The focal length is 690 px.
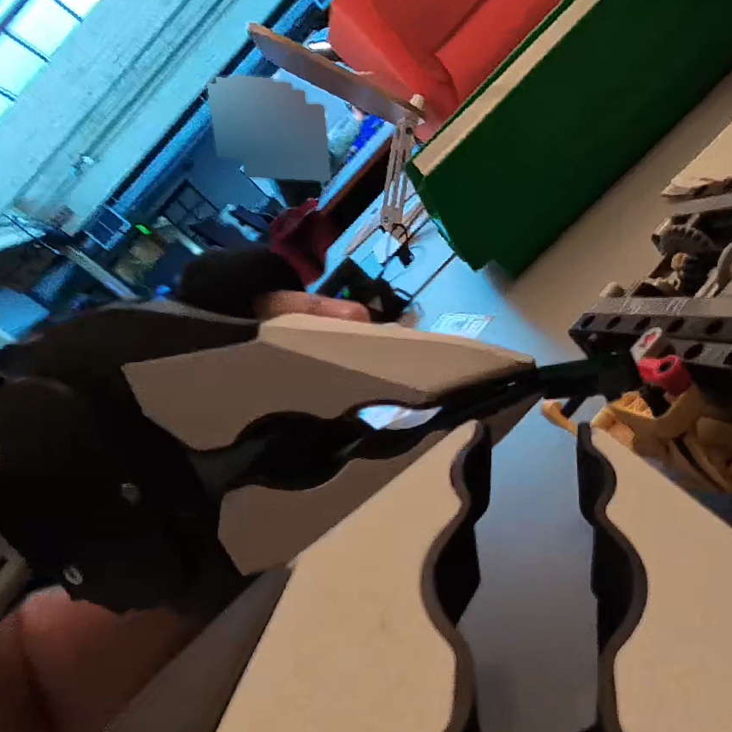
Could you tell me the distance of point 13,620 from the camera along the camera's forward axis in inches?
17.14

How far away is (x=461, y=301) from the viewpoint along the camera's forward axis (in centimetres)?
64.9

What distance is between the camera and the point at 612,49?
0.513 m

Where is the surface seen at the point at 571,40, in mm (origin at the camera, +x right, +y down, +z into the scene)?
(150, -221, 513)

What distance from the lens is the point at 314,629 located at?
0.084 metres

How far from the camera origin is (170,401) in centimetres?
19.4

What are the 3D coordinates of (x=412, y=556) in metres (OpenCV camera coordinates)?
(0.007, 0.027, 0.095)

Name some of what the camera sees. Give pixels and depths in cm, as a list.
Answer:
- green bin (593, 99): 52.4 cm

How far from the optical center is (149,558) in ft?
0.691

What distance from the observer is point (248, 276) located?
214mm

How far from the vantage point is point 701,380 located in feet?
0.557
